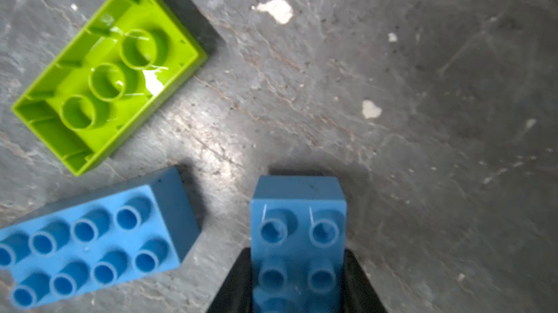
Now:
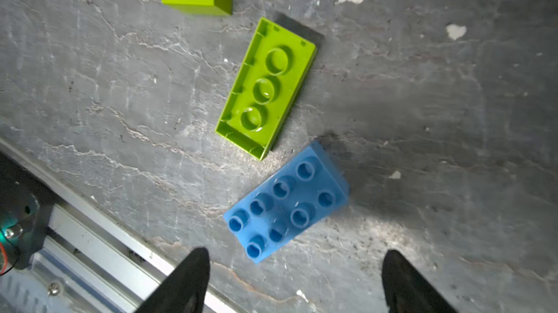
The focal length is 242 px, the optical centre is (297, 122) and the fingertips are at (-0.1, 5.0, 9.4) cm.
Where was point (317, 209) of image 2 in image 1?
[131, 270]
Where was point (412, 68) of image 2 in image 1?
[313, 130]
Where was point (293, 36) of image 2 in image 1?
[171, 24]
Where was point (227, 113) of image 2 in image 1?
[48, 89]
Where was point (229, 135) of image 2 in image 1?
[39, 122]
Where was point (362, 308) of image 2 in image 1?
out of view
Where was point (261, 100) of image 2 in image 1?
[101, 92]
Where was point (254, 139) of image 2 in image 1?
[83, 139]
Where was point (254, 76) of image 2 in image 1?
[105, 53]
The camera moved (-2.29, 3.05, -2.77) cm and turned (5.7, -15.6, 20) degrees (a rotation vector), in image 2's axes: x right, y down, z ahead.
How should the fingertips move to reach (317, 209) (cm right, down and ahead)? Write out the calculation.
Same point in image 1: (131, 270)
Lens distortion: small
Without the rotation = (131, 270) rotated by (-5.7, 15.6, -20) degrees = (264, 323)
Shift in y = 323 - 209 = 114 px
Pixels from centre = 323 - 122 = 201 px
Depth = (focal length * move down - pixels from centre * move ahead) / shift = (242 * 3.05 - 201 * (-2.77)) / 114 = (738.1 - (-556.77)) / 114 = 1294.87 / 114 = 11.4 cm
Right of the camera: about 1.0 cm
Down from the camera: about 3.9 cm
Offset = (right, down, depth) - fingertips = (1.0, 3.9, 11.4) - (-0.1, 5.0, 9.4) = (1.1, -1.1, 2.0) cm
Is that point where the fingertips would close? no
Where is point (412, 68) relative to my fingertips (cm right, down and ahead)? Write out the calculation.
Same point in image 1: (313, 130)
Lens distortion: small
Without the rotation = (313, 130) rotated by (-5.7, 15.6, -20) degrees = (387, 137)
Shift in y = 137 - 68 = 69 px
Pixels from centre = 137 - 122 = 15 px
Depth = (focal length * move down - pixels from centre * move ahead) / shift = (242 * 3.05 - 15 * (-2.77)) / 69 = (738.1 - (-41.55)) / 69 = 779.65 / 69 = 11.3 cm
Right of the camera = (x - centre x) * depth / focal length = (412 - 297) * 11.3 / 242 = 5.4 cm
Down from the camera = (y - centre y) * depth / focal length = (68 - 122) * 11.3 / 242 = -2.5 cm
Offset = (right, down, depth) - fingertips = (5.4, -2.5, 11.3) - (-0.1, 5.0, 9.4) = (5.5, -7.5, 1.9) cm
Is that point where the fingertips would close? no
